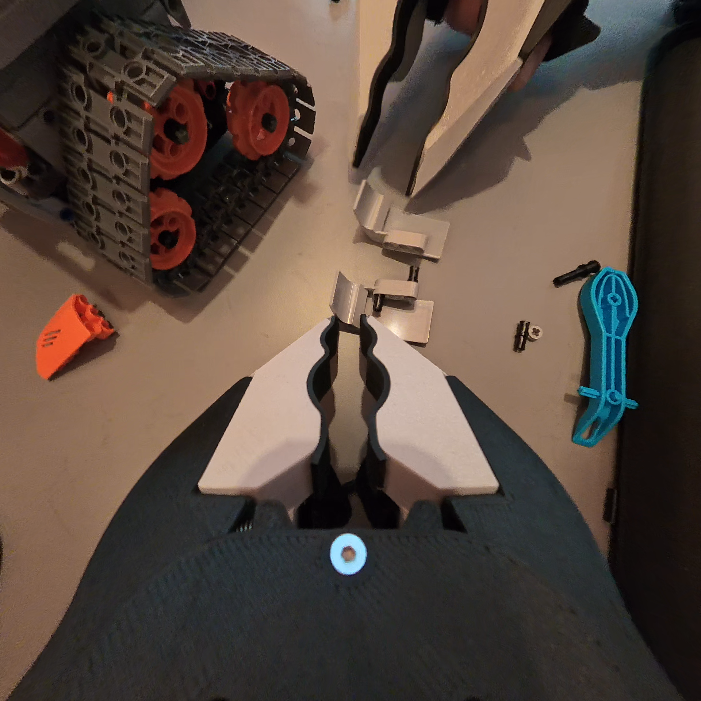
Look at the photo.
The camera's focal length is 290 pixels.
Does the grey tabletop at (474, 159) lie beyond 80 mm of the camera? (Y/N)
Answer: Y
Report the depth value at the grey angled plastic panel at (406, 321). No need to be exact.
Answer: approximately 160 mm
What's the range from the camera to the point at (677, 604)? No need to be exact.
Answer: approximately 125 mm
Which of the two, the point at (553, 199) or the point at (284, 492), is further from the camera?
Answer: the point at (553, 199)
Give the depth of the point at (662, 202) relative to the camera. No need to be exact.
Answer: approximately 165 mm
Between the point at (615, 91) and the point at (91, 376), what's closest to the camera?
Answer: the point at (91, 376)
